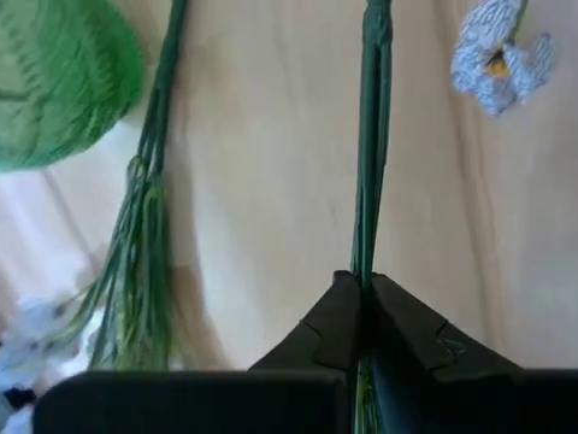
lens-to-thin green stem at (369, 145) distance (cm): 9.3
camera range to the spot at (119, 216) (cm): 20.4
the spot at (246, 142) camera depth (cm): 16.9
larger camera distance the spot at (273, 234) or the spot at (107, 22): spot at (273, 234)
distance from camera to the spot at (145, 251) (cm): 20.4
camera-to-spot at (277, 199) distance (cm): 17.4
